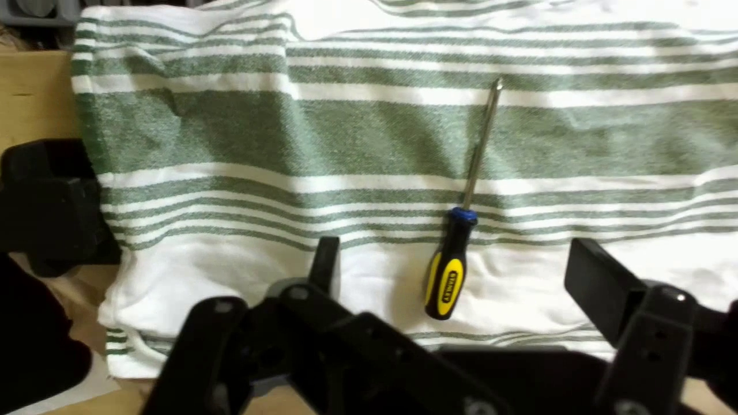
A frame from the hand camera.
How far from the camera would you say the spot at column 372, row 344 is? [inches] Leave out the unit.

3.5

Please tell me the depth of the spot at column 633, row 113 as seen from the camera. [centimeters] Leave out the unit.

32.1

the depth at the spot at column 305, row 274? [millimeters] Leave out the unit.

335

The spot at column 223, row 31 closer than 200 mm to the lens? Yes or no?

No.

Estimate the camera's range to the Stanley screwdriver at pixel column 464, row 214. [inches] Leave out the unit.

12.9

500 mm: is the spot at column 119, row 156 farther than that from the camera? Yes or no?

No.

